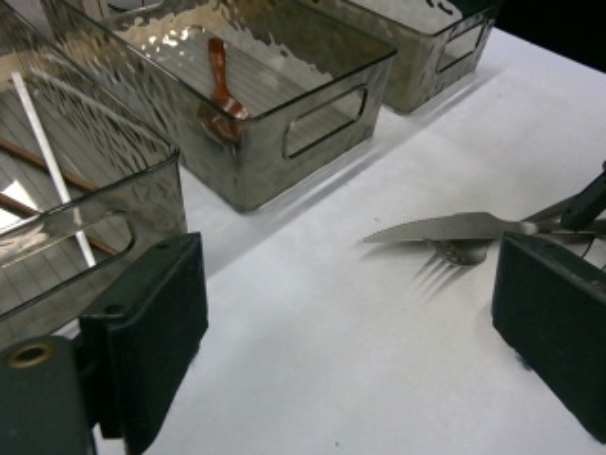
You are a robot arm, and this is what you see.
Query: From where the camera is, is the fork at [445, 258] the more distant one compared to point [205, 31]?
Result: No.
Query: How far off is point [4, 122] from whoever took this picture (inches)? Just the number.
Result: 12.7
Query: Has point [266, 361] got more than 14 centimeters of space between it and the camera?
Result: Yes.
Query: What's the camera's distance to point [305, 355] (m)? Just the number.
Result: 0.222
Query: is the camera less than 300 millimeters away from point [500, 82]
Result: No.
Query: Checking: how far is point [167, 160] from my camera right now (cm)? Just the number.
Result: 20.0
